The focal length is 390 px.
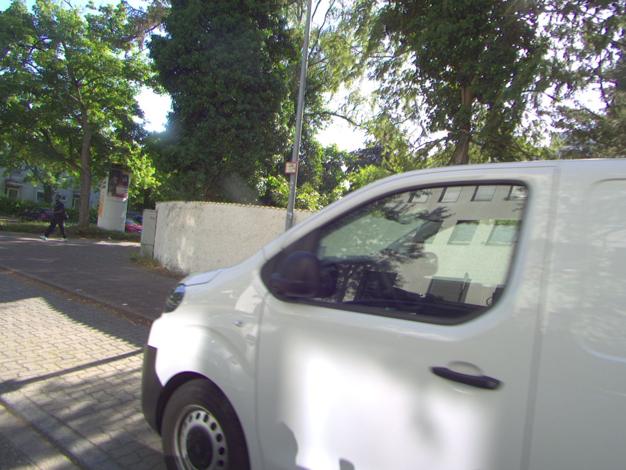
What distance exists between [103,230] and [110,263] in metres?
9.07

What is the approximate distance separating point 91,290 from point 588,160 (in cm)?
751

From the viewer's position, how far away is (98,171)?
18137 mm

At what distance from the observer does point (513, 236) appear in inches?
53.8

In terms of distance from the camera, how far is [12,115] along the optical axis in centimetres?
1576

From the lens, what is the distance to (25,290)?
6.82 meters

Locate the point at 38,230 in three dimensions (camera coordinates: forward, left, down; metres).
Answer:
(19.20, 13.14, -0.21)

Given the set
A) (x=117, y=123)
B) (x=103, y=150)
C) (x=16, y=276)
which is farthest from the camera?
(x=117, y=123)

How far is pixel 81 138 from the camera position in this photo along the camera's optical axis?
768 inches

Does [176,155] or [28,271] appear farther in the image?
[176,155]

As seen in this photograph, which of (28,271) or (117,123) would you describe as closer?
(28,271)

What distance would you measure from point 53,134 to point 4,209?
75.1 ft

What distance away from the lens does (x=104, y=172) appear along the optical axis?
18217 millimetres

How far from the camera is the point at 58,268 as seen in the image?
8.71 metres

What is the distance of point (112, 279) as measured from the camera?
8.14 meters

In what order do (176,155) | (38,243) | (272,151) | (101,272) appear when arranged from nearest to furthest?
(101,272)
(176,155)
(272,151)
(38,243)

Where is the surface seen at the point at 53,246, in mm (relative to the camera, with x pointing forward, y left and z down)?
(13237, 8597, 370)

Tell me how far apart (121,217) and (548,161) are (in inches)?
949

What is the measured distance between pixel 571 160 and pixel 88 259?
38.7ft

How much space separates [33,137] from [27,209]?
25.1m

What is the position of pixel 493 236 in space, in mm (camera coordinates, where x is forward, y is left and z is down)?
(1414, -679, 6)

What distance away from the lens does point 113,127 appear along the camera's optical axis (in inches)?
872

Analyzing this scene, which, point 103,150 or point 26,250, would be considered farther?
point 103,150
